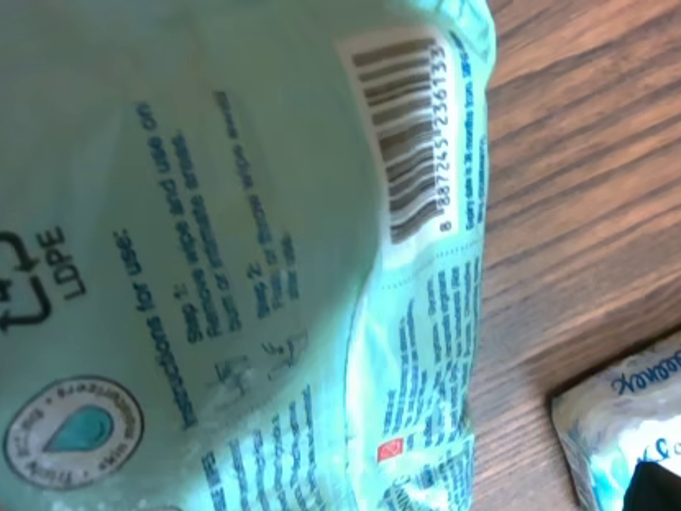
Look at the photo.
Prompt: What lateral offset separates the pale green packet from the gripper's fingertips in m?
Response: 0.022m left

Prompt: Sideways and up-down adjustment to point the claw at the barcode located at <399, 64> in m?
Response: 0.003m right; 0.069m up

